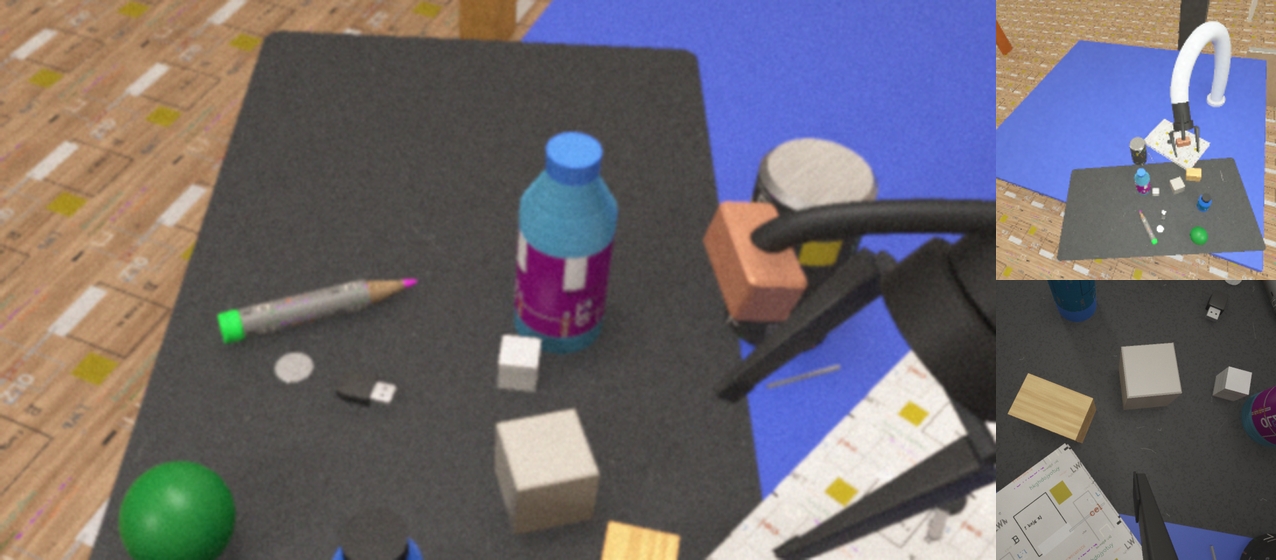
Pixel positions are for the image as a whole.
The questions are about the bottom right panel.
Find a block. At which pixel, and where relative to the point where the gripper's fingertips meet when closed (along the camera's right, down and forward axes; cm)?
(1149,375), offset (5.2, -6.4, 7.3)

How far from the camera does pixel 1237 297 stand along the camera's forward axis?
0.235 meters

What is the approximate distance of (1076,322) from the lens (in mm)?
204

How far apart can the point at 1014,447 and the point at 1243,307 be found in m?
0.282

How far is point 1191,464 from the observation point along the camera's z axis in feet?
0.638

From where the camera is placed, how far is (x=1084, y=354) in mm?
199

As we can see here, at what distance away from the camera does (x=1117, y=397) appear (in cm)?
19.6

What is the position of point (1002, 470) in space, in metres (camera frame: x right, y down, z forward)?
(-0.121, 0.046, 0.170)

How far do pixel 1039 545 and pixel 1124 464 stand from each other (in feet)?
0.309

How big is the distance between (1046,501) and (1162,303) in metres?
0.230

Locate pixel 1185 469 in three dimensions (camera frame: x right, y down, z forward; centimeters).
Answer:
(4.6, 4.7, 19.3)

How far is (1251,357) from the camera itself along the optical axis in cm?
22.3

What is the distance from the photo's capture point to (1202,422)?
0.203m

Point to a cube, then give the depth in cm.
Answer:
(1232, 384), 19.0 cm

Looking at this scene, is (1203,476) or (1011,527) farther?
(1203,476)

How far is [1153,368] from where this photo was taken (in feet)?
0.522

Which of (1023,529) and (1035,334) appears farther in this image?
(1035,334)

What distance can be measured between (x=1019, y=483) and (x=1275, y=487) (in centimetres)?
23.3
